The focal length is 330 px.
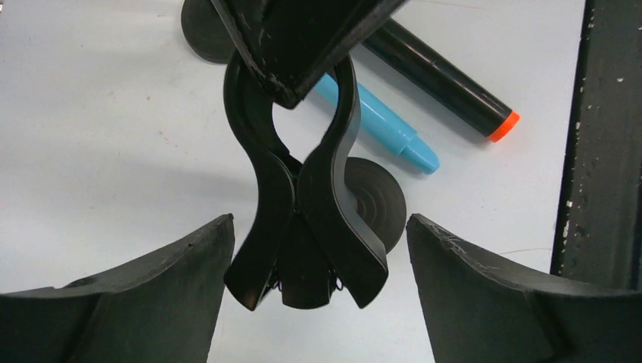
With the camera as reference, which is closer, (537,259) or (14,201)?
(537,259)

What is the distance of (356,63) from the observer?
13.85 inches

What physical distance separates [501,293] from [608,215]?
1.041 feet

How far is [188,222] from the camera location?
0.36 m

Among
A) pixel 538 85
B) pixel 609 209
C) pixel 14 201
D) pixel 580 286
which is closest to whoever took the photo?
pixel 580 286

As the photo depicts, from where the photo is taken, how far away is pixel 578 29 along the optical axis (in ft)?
1.06

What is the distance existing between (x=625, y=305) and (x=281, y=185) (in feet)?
0.26

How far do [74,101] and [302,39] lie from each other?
1.445 feet

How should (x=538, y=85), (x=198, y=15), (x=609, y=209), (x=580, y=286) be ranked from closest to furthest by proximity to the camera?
(x=580, y=286)
(x=609, y=209)
(x=538, y=85)
(x=198, y=15)

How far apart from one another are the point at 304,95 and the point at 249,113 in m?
0.02

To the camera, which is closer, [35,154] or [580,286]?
[580,286]

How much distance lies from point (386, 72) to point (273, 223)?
29.0 cm

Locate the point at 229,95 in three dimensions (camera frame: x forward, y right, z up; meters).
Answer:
(0.105, -0.030, 0.028)

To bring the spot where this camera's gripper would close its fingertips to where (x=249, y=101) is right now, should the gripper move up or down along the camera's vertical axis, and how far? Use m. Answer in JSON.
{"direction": "up", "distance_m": 0.045}

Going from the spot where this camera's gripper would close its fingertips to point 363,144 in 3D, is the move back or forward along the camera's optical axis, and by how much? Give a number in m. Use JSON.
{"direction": "forward", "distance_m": 0.191}

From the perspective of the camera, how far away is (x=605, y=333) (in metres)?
0.05

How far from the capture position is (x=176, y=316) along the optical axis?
90 mm

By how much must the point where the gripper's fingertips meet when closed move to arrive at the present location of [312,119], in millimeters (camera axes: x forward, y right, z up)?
(203, -10, 87)

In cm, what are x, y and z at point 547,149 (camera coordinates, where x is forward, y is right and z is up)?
(31.4, 21.8, 3.2)

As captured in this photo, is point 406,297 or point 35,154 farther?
point 35,154

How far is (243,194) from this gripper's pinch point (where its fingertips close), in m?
0.22

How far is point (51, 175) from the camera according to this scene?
0.39 meters

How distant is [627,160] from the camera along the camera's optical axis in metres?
0.30

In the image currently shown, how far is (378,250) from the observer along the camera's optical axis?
0.11 metres

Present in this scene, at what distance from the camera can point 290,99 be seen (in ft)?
0.35

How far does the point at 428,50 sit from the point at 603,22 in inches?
7.03

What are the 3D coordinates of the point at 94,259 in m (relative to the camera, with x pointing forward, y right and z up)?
(0.371, -0.264, -0.090)
